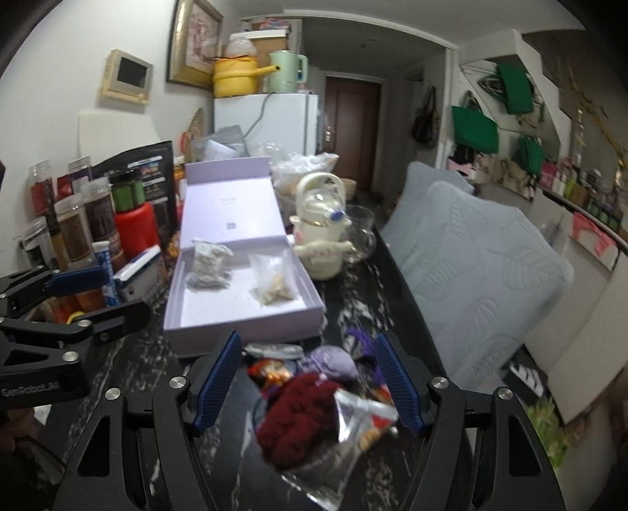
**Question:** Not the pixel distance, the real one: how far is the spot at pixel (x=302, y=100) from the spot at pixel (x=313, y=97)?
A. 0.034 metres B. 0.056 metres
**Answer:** B.

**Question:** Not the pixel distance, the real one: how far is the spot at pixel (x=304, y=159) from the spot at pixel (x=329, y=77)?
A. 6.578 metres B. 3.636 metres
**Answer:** B.

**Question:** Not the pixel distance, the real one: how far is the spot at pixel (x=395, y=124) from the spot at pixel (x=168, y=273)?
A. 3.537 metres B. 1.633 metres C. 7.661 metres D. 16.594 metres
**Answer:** A.

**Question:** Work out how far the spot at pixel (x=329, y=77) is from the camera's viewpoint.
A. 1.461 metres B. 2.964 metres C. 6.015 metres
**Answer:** B.

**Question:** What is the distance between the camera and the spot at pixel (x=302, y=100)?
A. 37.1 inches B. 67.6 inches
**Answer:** A.

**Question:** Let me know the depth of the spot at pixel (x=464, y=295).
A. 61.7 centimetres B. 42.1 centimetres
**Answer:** B.

